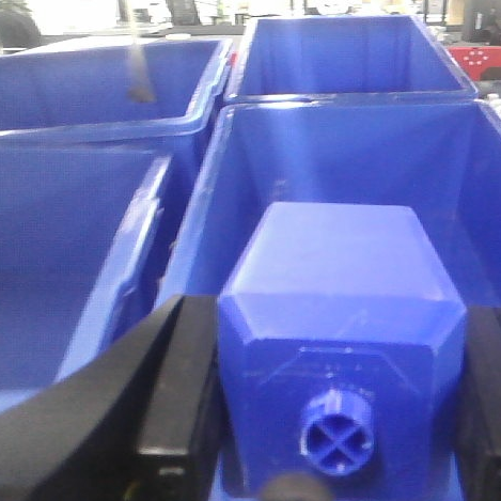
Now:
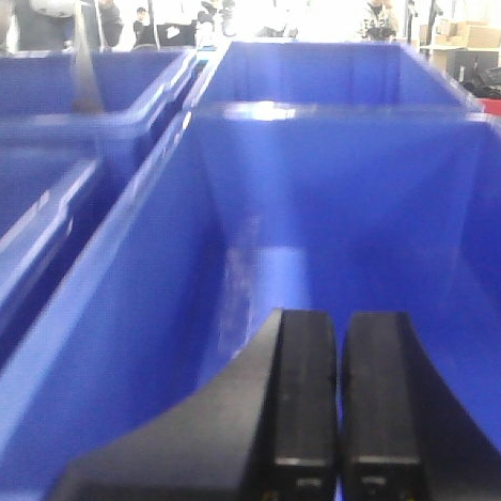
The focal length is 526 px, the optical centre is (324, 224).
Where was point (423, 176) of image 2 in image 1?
[426, 152]
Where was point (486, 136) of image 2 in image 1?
[476, 117]
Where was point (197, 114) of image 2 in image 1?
[237, 109]
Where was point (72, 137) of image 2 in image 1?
[146, 137]
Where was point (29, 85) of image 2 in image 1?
[89, 77]
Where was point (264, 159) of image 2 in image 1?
[293, 142]
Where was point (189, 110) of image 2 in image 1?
[231, 105]
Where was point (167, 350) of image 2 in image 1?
hidden
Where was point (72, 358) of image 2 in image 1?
hidden
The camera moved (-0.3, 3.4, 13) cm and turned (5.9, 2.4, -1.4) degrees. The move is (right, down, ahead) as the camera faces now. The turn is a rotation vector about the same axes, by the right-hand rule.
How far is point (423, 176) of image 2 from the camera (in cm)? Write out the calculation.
In image 1: (426, 152)
Lens distortion: small
Without the rotation = (426, 152) rotated by (-5.9, -2.4, 1.4) degrees = (404, 209)
Shift in y = 209 - 176 = 33 px
Pixels from centre = 209 - 224 = -15 px
Depth = (focal length * move down - pixels from centre * move ahead) / shift = (526 * 3.4 - (-15) * 13) / 33 = (1788.4 - (-195)) / 33 = 1983.4 / 33 = 60.1 cm
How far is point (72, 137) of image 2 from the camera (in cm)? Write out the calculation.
In image 1: (146, 137)
Lens distortion: small
Without the rotation = (146, 137) rotated by (-5.9, -2.4, 1.4) degrees = (125, 186)
Shift in x = 125 - 72 = 53 px
Pixels from centre = 125 - 324 = -199 px
Depth = (focal length * move right - pixels from centre * move ahead) / shift = (526 * (-0.3) - (-199) * 13) / 53 = (-157.8 - (-2587)) / 53 = 2429.2 / 53 = 45.8 cm
